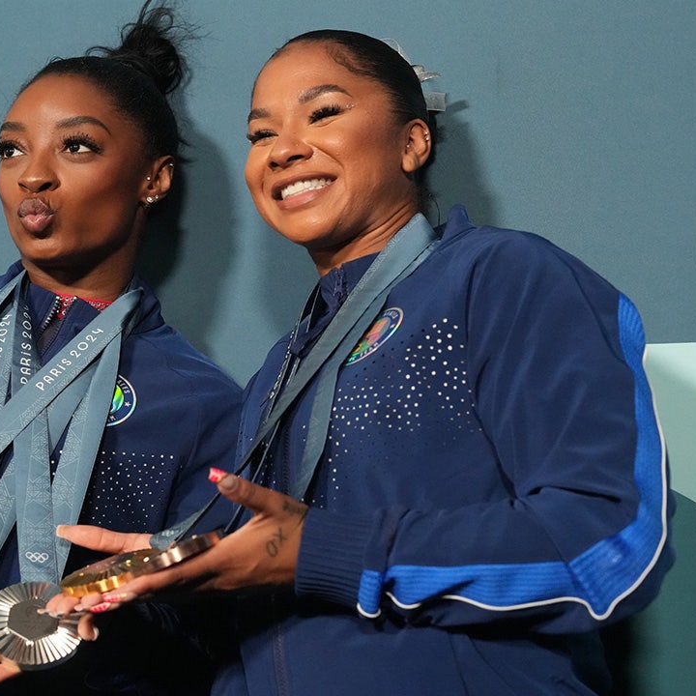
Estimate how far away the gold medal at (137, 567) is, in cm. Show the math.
Edges: (61, 592), (217, 532)
True size ≈ 11.7 cm
Size in pixels = √((217 − 61)² + (592 − 532)²) = 167 px
Focal length ≈ 3090 px
Distance = focal length × true size ÷ size in pixels = 3090 × 11.7 ÷ 167 = 216.5 cm
